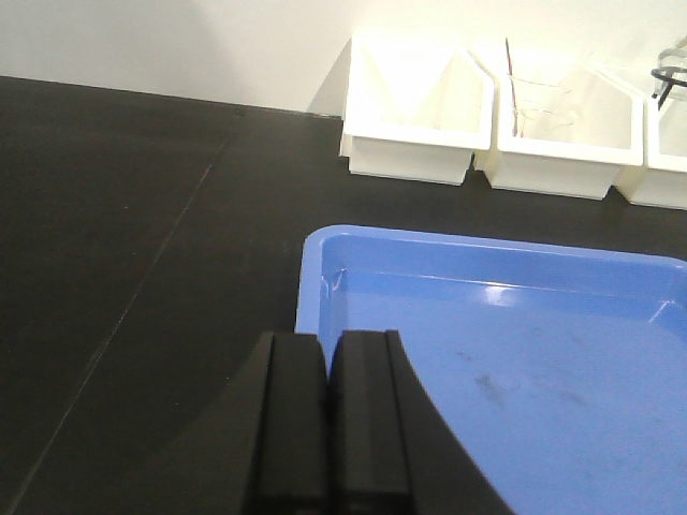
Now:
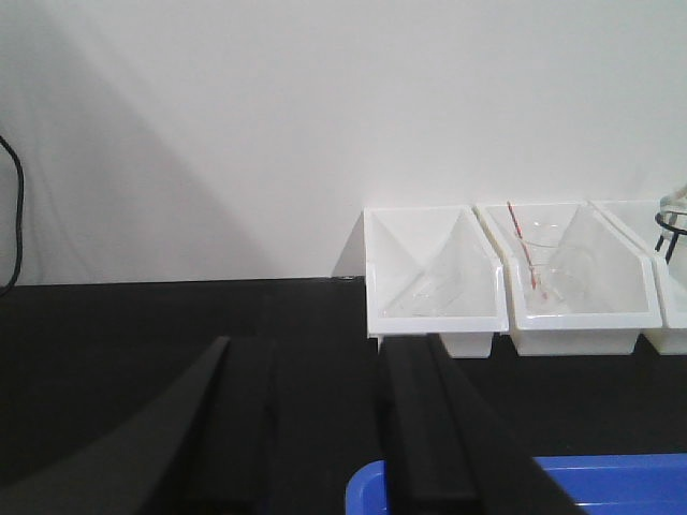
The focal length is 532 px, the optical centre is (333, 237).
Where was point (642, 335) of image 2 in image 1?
[615, 186]
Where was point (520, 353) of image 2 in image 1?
[493, 185]
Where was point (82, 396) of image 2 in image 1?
[24, 158]
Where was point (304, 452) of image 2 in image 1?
[262, 226]
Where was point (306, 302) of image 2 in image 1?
[278, 125]
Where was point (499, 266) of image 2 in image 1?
[490, 84]
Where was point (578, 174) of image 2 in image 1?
[579, 28]
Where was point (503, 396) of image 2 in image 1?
[472, 212]
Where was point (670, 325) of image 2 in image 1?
[649, 164]
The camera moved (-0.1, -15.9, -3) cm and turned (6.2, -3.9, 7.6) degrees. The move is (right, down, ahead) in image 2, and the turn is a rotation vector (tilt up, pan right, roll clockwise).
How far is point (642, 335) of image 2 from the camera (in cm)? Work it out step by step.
In image 1: (615, 186)
Lens distortion: small
Without the rotation = (615, 186) rotated by (-6.2, 3.9, -7.6) degrees = (655, 202)
Shift in y = 202 − 335 = -133 px
Pixels from centre = 202 − 237 = -35 px
Depth = (focal length × move down − pixels from centre × move ahead) ÷ shift = (532 × (-15.9) − (-35) × (-3)) ÷ (-133) = (-8458.8 − 105) ÷ (-133) = -8563.8 ÷ (-133) = 64.4 cm
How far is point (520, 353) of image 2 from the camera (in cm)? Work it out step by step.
In image 1: (493, 185)
Lens distortion: small
Without the rotation = (493, 185) rotated by (-6.2, 3.9, -7.6) degrees = (527, 219)
Shift in y = 219 − 353 = -134 px
Pixels from centre = 219 − 237 = -18 px
Depth = (focal length × move down − pixels from centre × move ahead) ÷ shift = (532 × (-15.9) − (-18) × (-3)) ÷ (-134) = (-8458.8 − 54) ÷ (-134) = -8512.8 ÷ (-134) = 63.5 cm
